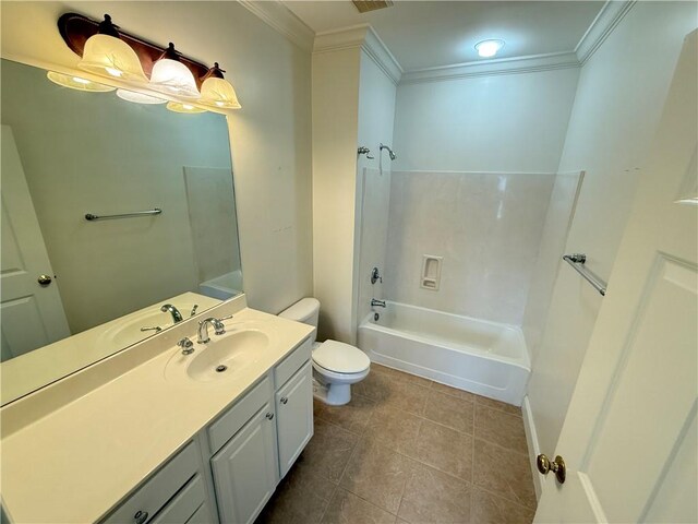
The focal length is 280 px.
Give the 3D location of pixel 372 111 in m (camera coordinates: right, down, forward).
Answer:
(0.18, -1.13, 2.13)

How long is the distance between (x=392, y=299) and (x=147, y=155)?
8.08ft

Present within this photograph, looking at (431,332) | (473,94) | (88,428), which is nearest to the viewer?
(88,428)

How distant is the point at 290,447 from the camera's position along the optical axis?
4.81ft

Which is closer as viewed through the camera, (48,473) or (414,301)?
(48,473)

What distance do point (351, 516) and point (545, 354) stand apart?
4.79 ft

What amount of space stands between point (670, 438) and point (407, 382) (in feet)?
6.79

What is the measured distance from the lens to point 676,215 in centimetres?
47

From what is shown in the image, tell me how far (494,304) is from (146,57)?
2.91m

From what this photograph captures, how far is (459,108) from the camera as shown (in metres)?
2.41

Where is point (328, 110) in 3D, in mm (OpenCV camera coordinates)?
(-141, -1057, 1978)

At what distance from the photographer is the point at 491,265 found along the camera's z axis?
2588 mm

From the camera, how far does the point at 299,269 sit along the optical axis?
2213 mm

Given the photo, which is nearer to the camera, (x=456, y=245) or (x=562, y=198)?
(x=562, y=198)

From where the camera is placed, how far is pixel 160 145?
120 cm

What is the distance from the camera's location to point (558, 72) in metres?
2.07

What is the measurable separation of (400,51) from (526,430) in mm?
2788

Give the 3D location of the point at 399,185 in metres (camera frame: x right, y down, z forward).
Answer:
(0.50, -0.75, 2.76)

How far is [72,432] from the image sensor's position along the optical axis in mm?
860

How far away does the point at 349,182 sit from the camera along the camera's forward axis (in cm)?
204

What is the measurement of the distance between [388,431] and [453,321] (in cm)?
132

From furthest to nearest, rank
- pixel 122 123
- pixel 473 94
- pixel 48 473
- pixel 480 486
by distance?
1. pixel 473 94
2. pixel 480 486
3. pixel 122 123
4. pixel 48 473
